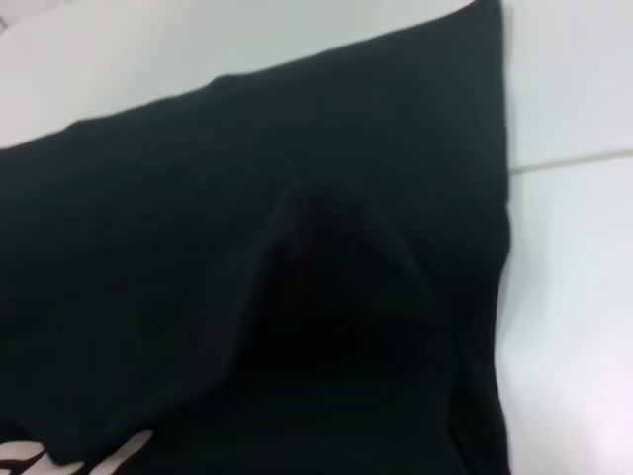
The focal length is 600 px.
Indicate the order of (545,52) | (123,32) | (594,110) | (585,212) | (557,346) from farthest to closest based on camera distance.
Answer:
(123,32)
(545,52)
(594,110)
(585,212)
(557,346)

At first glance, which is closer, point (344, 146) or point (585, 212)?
point (585, 212)

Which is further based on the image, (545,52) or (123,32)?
(123,32)

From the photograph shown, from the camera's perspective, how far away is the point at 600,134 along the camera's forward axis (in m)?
0.32

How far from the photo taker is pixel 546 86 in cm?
36.4

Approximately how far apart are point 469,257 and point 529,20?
0.22 meters

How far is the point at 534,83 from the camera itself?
0.37 meters

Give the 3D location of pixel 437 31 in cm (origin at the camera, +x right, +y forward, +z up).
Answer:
(8.5, 44.5, 15.4)

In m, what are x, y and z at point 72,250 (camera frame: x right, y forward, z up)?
(-0.180, 0.436, -0.009)

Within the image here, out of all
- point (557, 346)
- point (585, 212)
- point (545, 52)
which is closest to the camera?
point (557, 346)

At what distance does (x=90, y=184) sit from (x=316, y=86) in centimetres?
20.2

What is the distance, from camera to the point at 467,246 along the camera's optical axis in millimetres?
295

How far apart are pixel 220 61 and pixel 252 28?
2.29 inches

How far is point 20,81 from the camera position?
30.75 inches

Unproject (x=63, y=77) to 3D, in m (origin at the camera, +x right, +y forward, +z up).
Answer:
(-0.310, 0.725, 0.193)

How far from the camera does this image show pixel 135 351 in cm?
34.6

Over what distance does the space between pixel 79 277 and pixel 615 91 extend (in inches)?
13.94

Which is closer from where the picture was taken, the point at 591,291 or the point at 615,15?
the point at 591,291

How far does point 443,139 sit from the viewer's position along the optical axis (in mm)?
363

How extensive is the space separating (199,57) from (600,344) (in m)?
0.49

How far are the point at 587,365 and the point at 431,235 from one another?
10.2 centimetres

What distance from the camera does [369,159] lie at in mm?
377

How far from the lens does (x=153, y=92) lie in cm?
58.5
